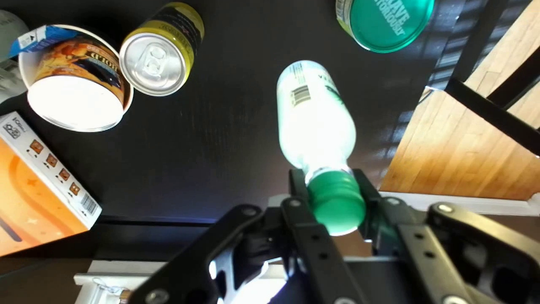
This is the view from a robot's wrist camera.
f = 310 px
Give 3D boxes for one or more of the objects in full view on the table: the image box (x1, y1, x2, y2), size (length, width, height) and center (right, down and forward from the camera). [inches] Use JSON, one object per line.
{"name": "yellow black can", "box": [119, 2, 205, 96], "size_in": [2.3, 2.2, 5.5], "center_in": [-4.1, -4.6, 12.8]}

